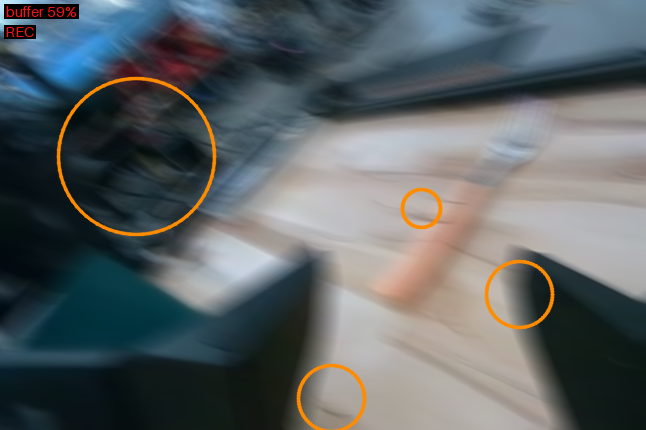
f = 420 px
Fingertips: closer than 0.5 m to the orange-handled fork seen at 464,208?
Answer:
Yes
